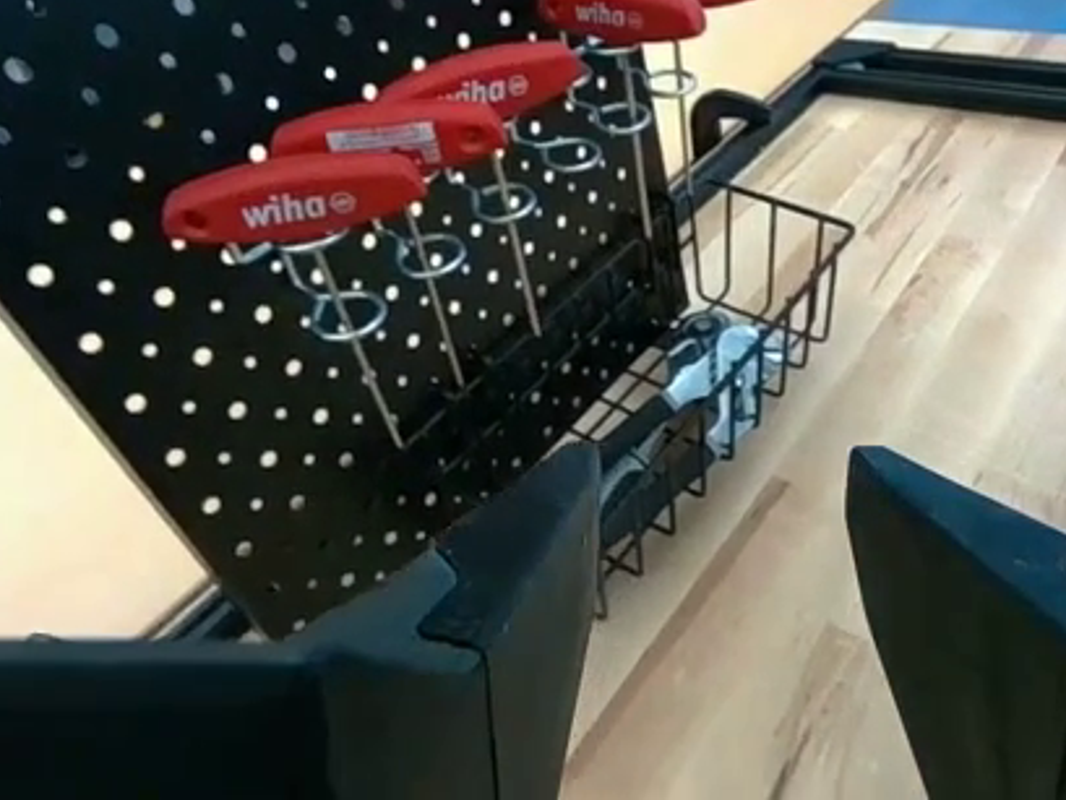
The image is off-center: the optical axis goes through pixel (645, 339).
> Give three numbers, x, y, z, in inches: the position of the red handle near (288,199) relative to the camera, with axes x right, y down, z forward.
-4.3, -1.7, 10.0
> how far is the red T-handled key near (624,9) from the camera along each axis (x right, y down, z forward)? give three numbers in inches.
-0.4, -5.3, 13.6
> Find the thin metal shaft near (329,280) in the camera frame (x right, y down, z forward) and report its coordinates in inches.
-4.6, -0.8, 12.1
